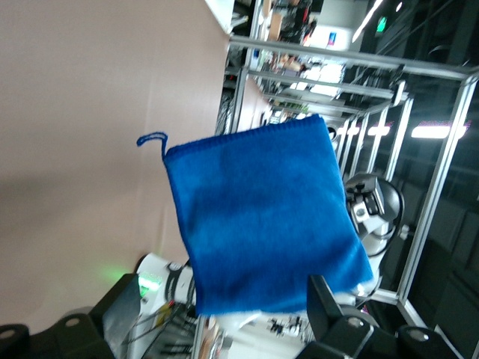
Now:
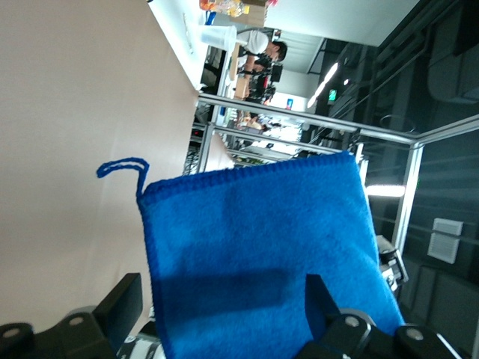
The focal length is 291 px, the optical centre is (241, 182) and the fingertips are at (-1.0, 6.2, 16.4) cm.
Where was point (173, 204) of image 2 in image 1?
[185, 161]
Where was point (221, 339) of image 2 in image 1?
[223, 248]
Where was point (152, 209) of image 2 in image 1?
[172, 165]
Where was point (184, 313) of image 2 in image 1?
[198, 231]
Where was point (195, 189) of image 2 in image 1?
[200, 150]
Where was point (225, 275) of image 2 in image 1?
[223, 206]
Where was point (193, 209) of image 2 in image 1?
[199, 164]
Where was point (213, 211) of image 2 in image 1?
[213, 164]
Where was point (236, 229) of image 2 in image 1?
[229, 176]
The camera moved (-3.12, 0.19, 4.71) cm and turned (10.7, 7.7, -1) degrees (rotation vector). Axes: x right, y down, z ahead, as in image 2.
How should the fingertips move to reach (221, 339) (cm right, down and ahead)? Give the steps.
Match in image 1: (223, 248)
Lens distortion: small
With the camera's turn undone = (223, 248) rotated by (-10.7, -7.7, 1) degrees = (179, 310)
Parallax in x = 179 − 221 = -42 px
Pixels from centre = 179 − 241 = -62 px
Depth = (focal length × move right − pixels from centre × move ahead) ÷ parallax = (291 × (-3.12) − (-62) × 4.71) ÷ (-42) = (-907.92 − (-292.02)) ÷ (-42) = -615.9 ÷ (-42) = 14.7 cm
Right of the camera = (x − centre x) × depth ÷ focal length = (221 − 241) × 14.7 ÷ 291 = -1.0 cm
Down from the camera = (y − centre y) × depth ÷ focal length = (339 − 182) × 14.7 ÷ 291 = 7.9 cm
Offset = (right, down, depth) − fingertips = (-1.0, 7.9, 14.7) − (-1.0, 6.2, 16.4) = (0.0, 1.7, -1.7) cm
Between the fingers? maybe
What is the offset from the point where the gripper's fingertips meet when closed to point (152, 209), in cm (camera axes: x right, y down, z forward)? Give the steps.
Match in image 1: (172, 165)
Lens distortion: small
With the camera's turn undone = (172, 165) rotated by (-10.7, -7.7, 1) degrees = (128, 218)
Parallax in x = 128 − 152 = -24 px
Pixels from centre = 128 − 241 = -113 px
Depth = (focal length × move right − pixels from centre × move ahead) ÷ parallax = (291 × (-3.12) − (-113) × 4.71) ÷ (-24) = (-907.92 − (-532.23)) ÷ (-24) = -375.69 ÷ (-24) = 15.7 cm
Right of the camera = (x − centre x) × depth ÷ focal length = (152 − 241) × 15.7 ÷ 291 = -4.8 cm
Down from the camera = (y − centre y) × depth ÷ focal length = (209 − 182) × 15.7 ÷ 291 = 1.5 cm
Offset = (right, down, depth) − fingertips = (-4.8, 1.5, 15.7) − (-1.0, 6.2, 16.4) = (-3.8, -4.7, -0.7) cm
Between the fingers? no
